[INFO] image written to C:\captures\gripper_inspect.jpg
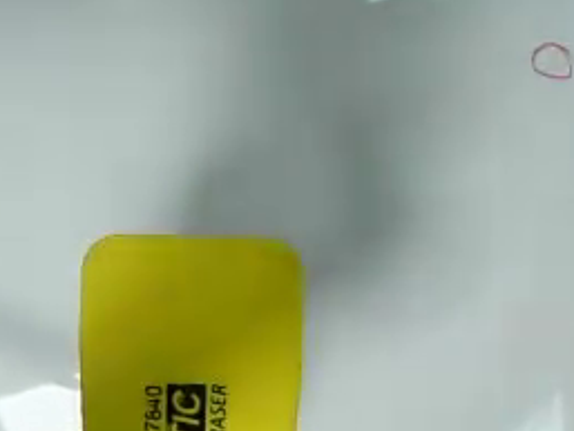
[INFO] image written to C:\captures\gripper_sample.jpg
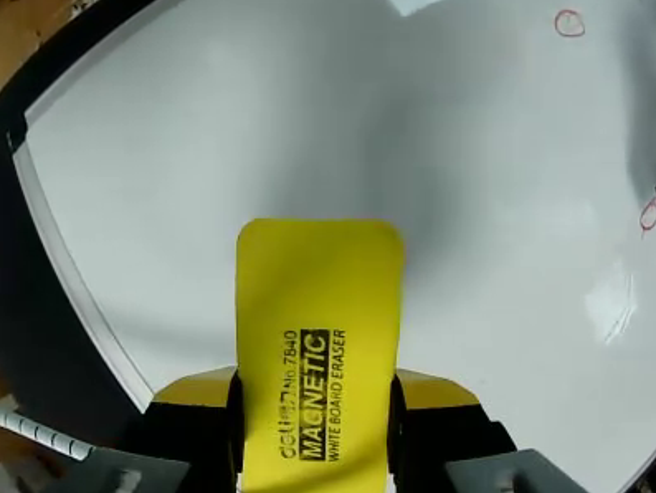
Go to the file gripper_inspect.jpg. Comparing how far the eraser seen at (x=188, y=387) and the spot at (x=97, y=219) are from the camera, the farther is the spot at (x=97, y=219).
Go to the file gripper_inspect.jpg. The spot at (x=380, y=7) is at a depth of 220 millimeters.
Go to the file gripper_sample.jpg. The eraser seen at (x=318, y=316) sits 97 millimeters from the camera.
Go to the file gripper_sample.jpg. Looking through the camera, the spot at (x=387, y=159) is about 173 millimeters away.
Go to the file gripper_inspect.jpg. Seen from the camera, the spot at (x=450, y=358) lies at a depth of 213 millimeters.
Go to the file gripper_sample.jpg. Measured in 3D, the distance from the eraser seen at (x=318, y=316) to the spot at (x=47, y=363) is 210 millimeters.
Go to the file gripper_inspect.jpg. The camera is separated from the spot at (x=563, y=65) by 247 millimeters.
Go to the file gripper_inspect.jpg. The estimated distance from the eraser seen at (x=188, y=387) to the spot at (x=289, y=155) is 132 millimeters.
